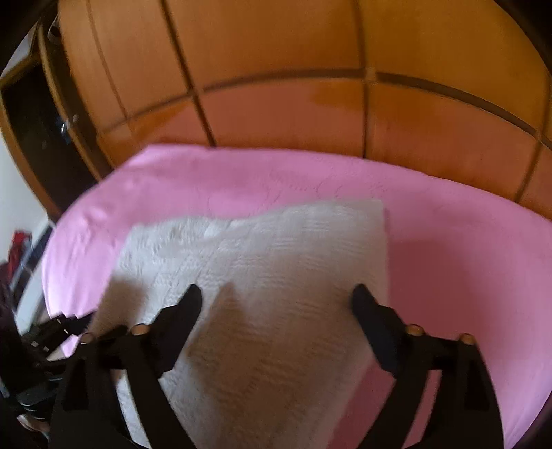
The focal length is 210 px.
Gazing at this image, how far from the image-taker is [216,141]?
1.354 feet

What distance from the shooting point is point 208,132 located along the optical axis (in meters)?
0.402

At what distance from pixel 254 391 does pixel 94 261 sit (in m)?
0.341

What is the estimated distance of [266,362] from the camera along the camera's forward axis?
0.100m

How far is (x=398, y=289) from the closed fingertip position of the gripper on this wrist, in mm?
123

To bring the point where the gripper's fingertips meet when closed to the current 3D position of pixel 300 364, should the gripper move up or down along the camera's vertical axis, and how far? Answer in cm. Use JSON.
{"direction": "down", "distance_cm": 3.4}

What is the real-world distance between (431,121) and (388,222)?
16.5 cm

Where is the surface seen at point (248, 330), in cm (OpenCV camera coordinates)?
(-1.5, 5.8, 11.4)

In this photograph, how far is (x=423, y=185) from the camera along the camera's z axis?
0.269 m

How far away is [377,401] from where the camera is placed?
110 millimetres

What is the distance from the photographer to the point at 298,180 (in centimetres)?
31.3

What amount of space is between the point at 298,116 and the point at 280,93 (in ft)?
0.156

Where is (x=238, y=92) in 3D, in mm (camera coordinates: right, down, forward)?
(-63, -238, 308)

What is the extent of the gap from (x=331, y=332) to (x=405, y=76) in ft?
0.980

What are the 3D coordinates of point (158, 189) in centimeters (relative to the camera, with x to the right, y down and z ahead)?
(-23.2, -8.2, 37.4)

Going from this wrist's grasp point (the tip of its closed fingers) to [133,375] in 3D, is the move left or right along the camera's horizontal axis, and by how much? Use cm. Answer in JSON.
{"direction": "left", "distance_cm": 4.8}

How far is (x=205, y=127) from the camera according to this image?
0.395 m

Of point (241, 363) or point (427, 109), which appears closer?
point (241, 363)

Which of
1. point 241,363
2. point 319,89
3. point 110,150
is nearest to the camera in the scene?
point 241,363

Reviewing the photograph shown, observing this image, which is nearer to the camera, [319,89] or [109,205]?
[319,89]

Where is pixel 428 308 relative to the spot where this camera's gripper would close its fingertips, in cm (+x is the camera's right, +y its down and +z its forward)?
(14.0, 3.5, 2.0)

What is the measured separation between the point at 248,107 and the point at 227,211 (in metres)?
0.193

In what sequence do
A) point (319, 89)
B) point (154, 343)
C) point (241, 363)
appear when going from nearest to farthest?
point (154, 343), point (241, 363), point (319, 89)

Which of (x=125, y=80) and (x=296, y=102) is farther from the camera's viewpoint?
(x=125, y=80)

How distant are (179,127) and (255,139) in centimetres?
20.8

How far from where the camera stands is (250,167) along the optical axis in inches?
14.44

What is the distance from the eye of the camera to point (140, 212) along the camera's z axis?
0.330 metres
